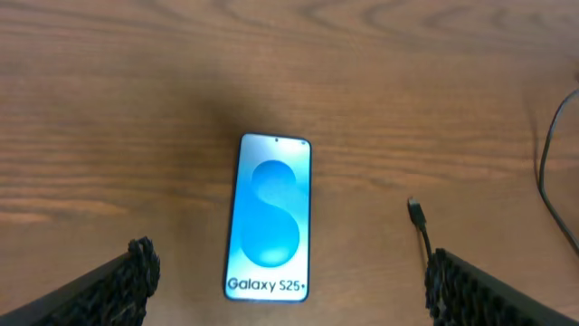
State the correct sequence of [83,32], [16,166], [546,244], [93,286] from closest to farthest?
[93,286] < [16,166] < [83,32] < [546,244]

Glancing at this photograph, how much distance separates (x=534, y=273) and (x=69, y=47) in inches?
21.96

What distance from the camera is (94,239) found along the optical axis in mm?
246

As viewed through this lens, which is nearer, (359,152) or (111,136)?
(111,136)

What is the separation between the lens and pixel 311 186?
0.304 m

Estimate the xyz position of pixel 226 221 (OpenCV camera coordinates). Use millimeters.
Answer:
(-61, 54, 274)

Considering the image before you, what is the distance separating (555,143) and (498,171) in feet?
0.406

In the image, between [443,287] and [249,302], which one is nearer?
[443,287]

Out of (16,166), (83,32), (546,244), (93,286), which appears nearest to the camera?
(93,286)

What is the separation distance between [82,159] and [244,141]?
148 mm

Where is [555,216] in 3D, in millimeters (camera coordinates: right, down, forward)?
(323, 66, 357)

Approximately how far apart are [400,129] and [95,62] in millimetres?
345

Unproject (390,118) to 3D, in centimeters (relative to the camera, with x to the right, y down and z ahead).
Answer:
(12.0, -5.5, 35.8)

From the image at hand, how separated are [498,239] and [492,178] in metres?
0.075

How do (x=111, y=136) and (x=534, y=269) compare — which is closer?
(x=111, y=136)

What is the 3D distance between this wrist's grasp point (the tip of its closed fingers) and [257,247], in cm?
17.6

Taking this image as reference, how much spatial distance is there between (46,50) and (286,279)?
328mm

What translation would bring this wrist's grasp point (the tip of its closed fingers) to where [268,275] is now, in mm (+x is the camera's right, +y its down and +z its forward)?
(-20, 65, 162)

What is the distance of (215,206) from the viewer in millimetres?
277

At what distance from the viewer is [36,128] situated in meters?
0.267

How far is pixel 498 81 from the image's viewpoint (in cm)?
42.7

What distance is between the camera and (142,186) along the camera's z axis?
269mm

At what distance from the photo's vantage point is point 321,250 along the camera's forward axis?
0.933 feet

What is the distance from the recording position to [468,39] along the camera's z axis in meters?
0.446

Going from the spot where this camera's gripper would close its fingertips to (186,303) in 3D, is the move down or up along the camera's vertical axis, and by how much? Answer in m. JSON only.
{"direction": "down", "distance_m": 0.084}

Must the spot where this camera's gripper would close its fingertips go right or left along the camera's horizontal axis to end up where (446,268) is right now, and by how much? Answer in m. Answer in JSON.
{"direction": "right", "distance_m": 0.047}

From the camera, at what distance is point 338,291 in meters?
0.274
